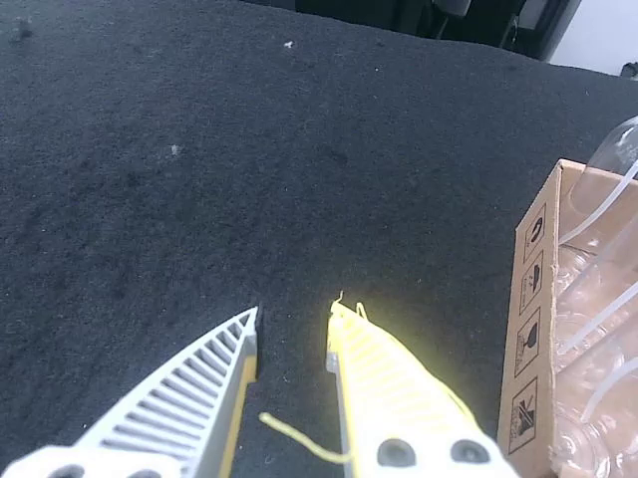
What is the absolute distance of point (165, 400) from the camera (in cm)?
8.3

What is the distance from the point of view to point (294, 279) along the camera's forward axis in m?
0.225

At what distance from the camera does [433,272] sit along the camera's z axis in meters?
0.233

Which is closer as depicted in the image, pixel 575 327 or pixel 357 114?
pixel 575 327

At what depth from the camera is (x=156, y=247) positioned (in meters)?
0.231

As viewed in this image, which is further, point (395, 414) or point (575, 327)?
point (575, 327)

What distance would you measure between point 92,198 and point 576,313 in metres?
0.255

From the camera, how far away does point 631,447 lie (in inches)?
7.14

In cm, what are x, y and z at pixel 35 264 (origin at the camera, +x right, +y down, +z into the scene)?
(-13.2, 1.5, 22.1)

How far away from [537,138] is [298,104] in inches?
6.37

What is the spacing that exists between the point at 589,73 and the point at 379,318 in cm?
28.8

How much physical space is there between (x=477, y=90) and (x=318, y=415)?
262mm

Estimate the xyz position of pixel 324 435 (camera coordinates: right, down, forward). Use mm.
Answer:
(7, 81, 181)

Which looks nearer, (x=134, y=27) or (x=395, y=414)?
(x=395, y=414)

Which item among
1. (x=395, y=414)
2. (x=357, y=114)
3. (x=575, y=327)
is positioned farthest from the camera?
(x=357, y=114)

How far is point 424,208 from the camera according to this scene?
0.850 ft

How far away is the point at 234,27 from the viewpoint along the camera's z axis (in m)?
0.367

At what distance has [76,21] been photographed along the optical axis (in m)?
0.360

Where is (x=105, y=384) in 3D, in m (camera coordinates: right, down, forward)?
(-0.084, 0.063, 0.188)

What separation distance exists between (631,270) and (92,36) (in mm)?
390

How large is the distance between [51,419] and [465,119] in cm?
29.0

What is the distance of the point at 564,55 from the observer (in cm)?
154.1

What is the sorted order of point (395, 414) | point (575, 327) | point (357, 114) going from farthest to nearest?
point (357, 114) > point (575, 327) > point (395, 414)
